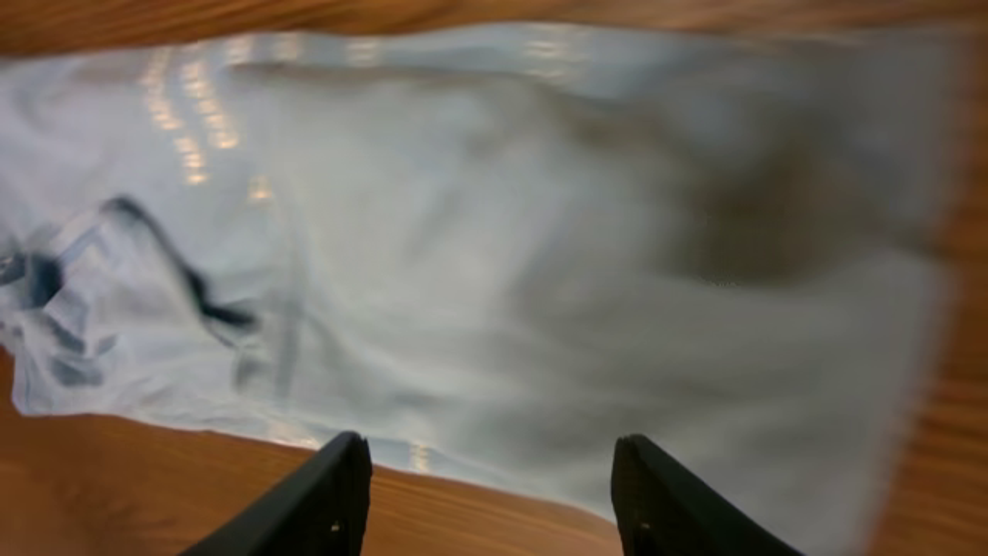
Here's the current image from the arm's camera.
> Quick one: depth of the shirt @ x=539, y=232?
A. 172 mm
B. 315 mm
A. 172 mm
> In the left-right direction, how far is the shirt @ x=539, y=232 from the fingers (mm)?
Right by 17 mm.
